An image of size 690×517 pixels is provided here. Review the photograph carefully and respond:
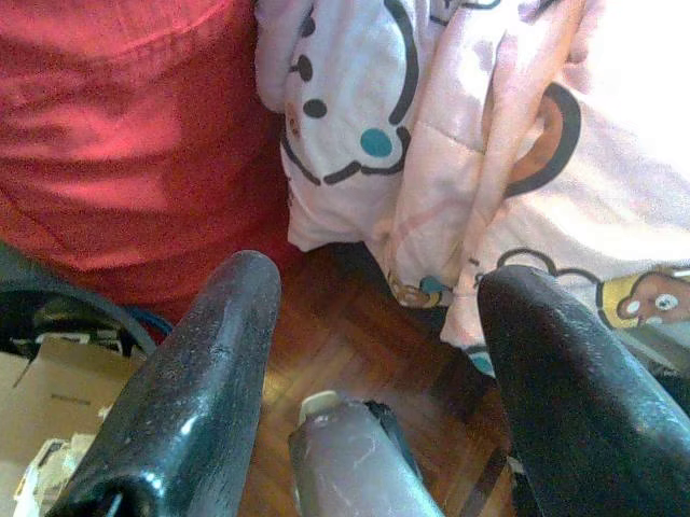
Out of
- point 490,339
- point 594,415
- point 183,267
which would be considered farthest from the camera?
point 183,267

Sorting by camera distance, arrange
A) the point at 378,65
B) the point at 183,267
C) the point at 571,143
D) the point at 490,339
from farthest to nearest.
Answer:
the point at 183,267, the point at 378,65, the point at 571,143, the point at 490,339

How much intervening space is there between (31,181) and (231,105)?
17.2cm

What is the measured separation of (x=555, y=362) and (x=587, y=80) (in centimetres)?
24.8

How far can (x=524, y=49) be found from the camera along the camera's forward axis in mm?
291

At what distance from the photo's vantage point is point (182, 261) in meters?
0.477

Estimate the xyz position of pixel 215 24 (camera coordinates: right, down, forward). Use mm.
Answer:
(-98, -171, 318)

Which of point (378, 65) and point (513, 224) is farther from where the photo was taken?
point (378, 65)

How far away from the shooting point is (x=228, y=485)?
0.065 meters

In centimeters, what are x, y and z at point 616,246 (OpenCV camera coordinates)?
(16.3, -0.6, 26.3)

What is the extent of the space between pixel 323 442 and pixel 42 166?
26.0 centimetres

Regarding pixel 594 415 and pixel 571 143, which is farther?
pixel 571 143

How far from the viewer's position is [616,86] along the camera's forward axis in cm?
25.1

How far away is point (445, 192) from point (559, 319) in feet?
0.884

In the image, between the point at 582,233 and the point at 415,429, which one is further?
the point at 415,429

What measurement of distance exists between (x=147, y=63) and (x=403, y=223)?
22.6cm

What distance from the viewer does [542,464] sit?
0.073 m

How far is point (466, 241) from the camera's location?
34.1 centimetres

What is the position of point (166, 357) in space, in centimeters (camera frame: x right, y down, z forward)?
(-2.7, 1.5, 6.4)

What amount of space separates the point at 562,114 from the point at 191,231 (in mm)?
356

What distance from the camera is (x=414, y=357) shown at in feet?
2.199

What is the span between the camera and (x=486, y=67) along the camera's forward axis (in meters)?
0.295

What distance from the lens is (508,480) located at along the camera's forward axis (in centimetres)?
62.2
